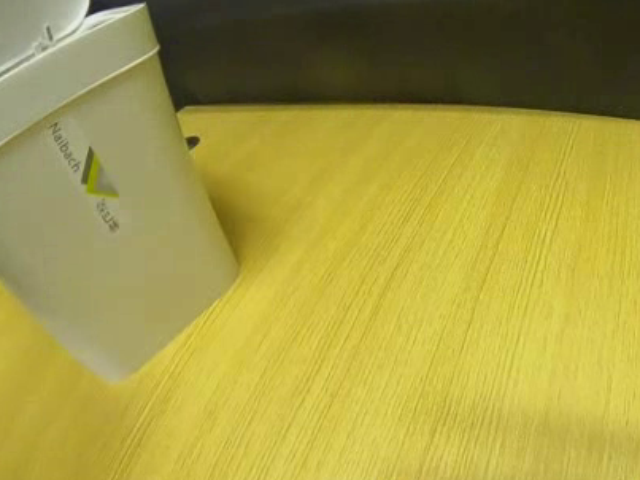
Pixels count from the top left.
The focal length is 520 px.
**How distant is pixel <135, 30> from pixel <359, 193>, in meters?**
0.297 m.

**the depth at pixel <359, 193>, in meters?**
0.519 m.

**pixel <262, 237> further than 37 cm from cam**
Yes.

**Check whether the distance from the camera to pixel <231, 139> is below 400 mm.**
No.

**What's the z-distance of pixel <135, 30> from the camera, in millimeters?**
310 mm.

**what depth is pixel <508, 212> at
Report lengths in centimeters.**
43.6 cm.

